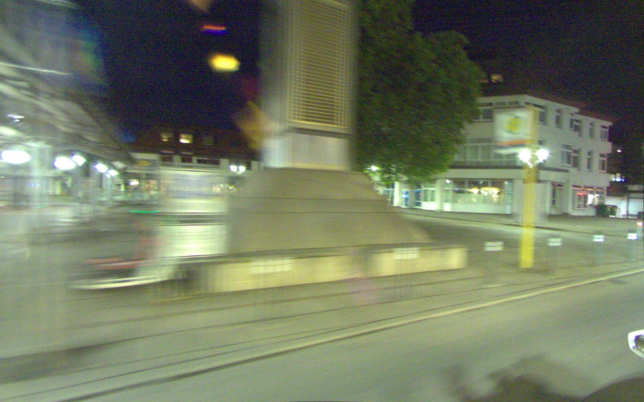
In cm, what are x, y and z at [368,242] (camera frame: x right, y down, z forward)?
(86, 73, 646)

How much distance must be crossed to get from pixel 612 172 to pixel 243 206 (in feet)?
199

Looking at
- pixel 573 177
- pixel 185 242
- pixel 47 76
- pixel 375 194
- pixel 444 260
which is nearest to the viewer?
pixel 47 76

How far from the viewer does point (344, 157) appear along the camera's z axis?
8.01 meters

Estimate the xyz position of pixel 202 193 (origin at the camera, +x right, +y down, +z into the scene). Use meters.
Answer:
(-1.70, -0.13, 4.60)

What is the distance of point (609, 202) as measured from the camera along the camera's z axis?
45880 mm

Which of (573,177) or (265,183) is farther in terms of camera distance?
(573,177)

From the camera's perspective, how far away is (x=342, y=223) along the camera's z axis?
21.9ft

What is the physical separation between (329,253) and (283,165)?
218 cm

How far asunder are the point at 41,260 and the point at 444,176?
3435 cm

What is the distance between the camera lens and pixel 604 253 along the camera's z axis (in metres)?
9.62

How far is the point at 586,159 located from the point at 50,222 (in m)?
50.5

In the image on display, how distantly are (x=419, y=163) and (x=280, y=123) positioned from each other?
1688 cm

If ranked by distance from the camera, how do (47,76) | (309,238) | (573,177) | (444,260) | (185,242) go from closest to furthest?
(47,76) → (185,242) → (309,238) → (444,260) → (573,177)

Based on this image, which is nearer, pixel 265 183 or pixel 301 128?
pixel 265 183

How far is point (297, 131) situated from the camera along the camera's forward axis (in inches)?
292

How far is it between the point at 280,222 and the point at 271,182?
0.87 metres

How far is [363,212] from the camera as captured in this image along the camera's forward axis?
6.97 metres

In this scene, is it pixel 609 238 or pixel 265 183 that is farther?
pixel 609 238

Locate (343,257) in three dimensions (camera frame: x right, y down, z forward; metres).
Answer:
(0.35, 0.97, 6.17)

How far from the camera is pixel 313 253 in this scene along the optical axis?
560cm

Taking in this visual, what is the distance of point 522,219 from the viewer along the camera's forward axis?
7.52 meters

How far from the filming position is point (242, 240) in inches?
211
